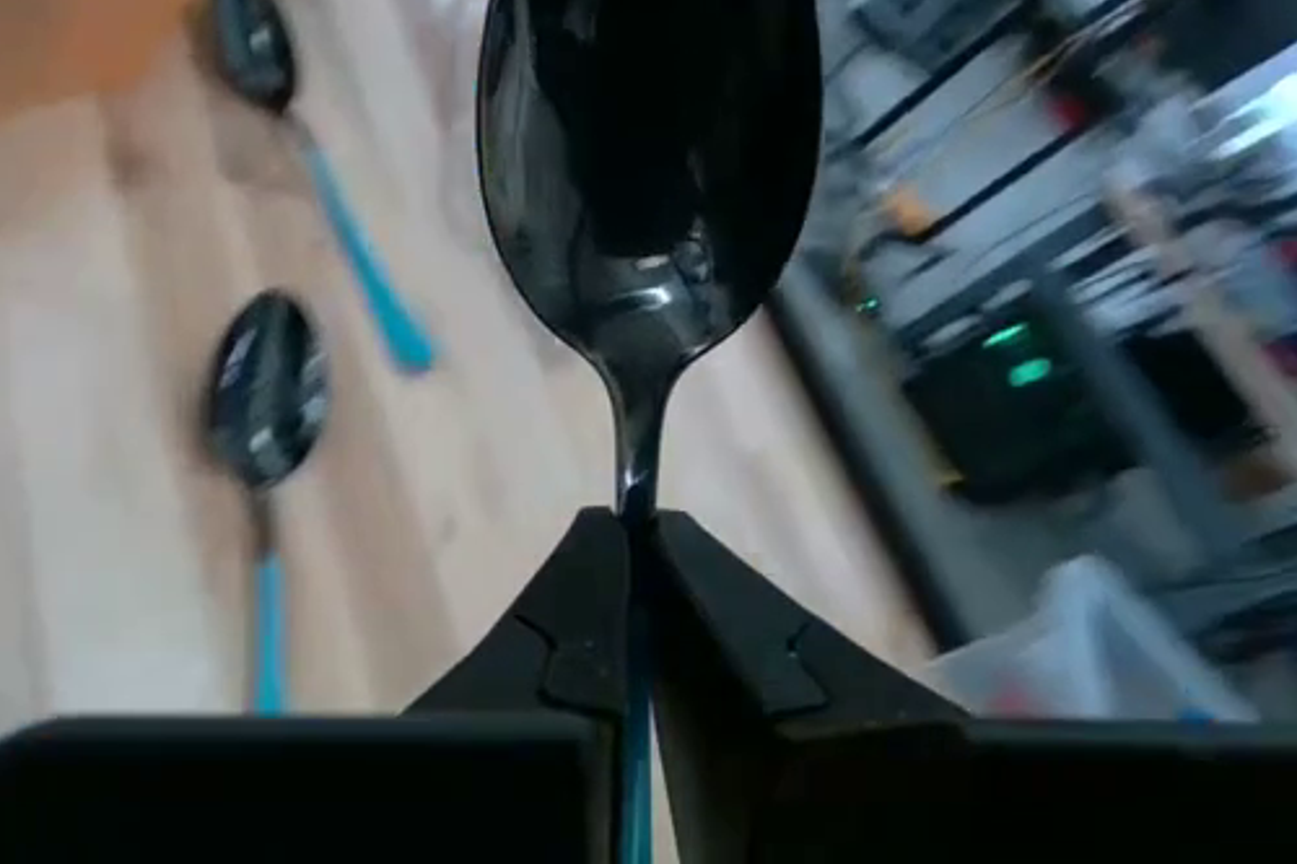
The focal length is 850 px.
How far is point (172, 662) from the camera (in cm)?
24.0
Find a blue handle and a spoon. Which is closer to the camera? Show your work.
Blue handle: pixel (403, 330), depth ≈ 35.9 cm
Spoon: pixel (649, 48), depth ≈ 10.1 cm
Compare the depths: 10.1 < 35.9
Closer to the camera: spoon
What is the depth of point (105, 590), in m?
0.24
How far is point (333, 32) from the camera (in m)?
0.44
